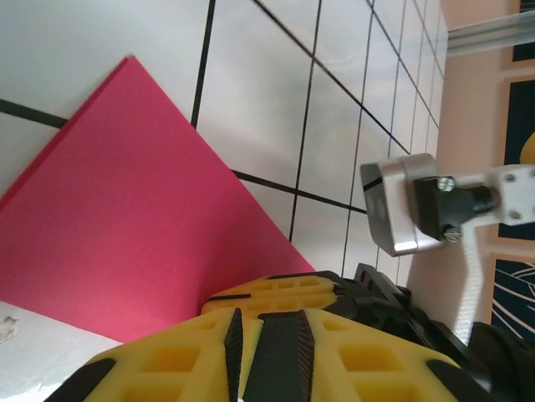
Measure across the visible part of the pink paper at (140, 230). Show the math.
Physical size ≈ 10.0 cm
Opposite edges: (43, 313), (222, 161)
Size in pixels = √((222 - 43)² + (313 - 161)²) = 235 px
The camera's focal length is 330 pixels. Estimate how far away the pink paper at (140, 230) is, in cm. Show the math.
Distance = focal length · physical size / size in pixels = 330 · 10.0 / 235 = 14.0 cm
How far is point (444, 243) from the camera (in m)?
0.130
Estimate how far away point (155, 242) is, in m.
0.145
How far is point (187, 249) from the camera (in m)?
0.160
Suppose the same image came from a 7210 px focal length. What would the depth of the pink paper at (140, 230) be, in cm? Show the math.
Distance = focal length · physical size / size in pixels = 7210 · 10.0 / 235 = 306.8 cm
